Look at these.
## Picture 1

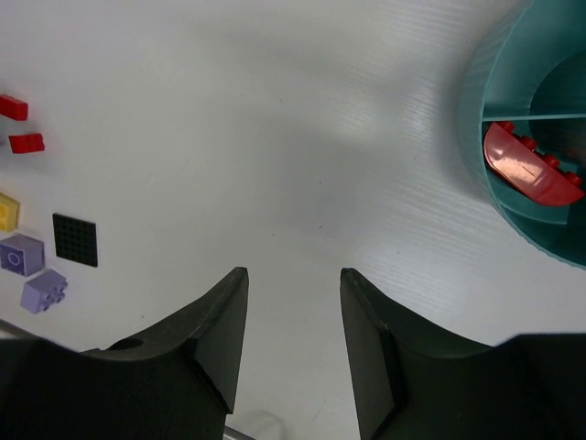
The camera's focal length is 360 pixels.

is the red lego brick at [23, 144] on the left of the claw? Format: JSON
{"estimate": true}

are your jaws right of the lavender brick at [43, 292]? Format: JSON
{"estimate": true}

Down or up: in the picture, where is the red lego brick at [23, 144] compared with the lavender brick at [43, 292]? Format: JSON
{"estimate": "up"}

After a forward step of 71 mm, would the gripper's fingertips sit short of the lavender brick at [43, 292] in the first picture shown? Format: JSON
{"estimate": true}

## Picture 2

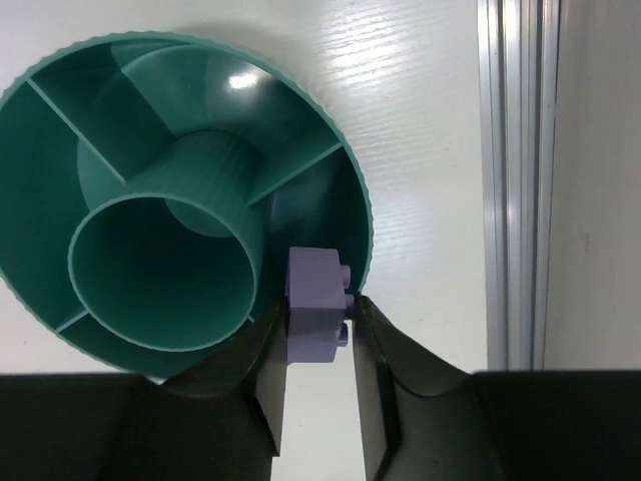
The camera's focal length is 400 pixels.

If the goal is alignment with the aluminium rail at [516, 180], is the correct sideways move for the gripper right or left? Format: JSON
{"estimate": "right"}

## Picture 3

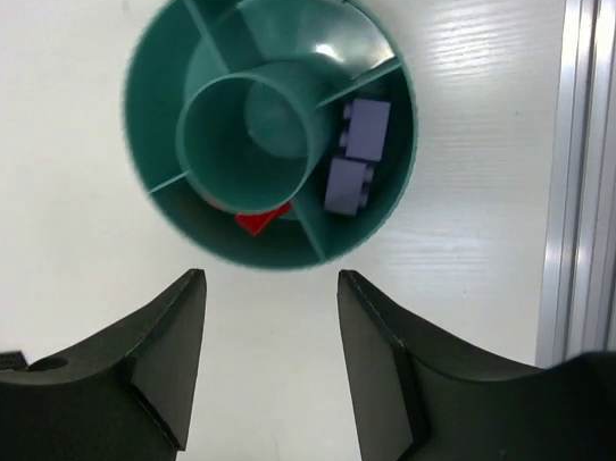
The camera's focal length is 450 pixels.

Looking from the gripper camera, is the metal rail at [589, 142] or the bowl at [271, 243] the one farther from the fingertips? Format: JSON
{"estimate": "metal rail"}

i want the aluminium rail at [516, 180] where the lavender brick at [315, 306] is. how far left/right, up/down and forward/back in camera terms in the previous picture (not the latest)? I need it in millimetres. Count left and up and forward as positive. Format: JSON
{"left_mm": 135, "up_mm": -65, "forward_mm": -138}

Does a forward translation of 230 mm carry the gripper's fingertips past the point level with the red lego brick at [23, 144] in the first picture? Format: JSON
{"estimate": true}

